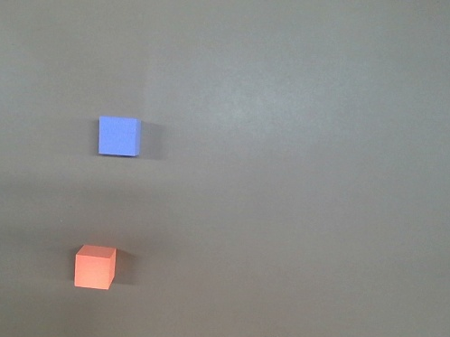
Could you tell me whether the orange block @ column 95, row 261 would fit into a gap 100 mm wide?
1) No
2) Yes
2
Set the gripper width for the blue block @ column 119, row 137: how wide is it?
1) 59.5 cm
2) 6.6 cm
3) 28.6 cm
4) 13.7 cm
2
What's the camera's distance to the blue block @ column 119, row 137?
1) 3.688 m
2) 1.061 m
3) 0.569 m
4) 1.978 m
3
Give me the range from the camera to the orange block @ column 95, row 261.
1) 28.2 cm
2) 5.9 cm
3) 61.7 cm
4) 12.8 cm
3
